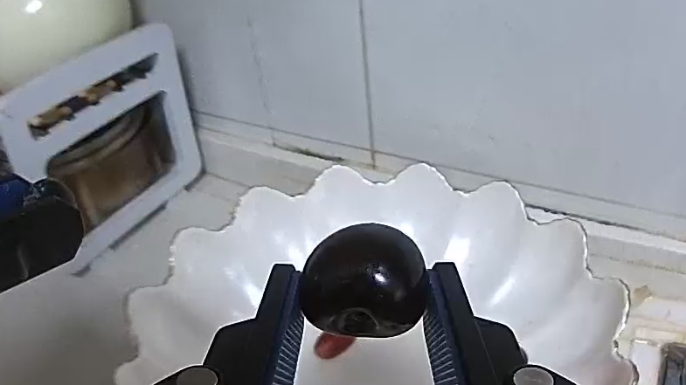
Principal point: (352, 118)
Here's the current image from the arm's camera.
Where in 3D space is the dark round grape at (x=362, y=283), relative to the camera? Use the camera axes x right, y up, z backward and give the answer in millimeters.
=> [0, -32, -112]
